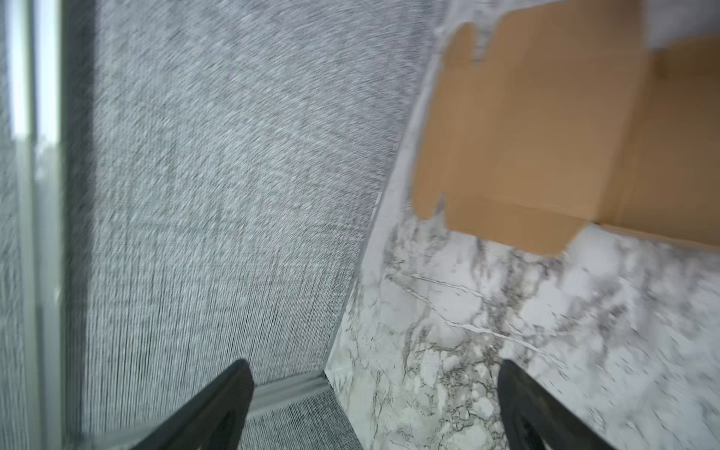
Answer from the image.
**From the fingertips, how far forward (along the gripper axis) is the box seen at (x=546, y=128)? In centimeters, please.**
26.8 cm.

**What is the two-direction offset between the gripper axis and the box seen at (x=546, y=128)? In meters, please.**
Right by 0.219 m, up by 0.051 m.

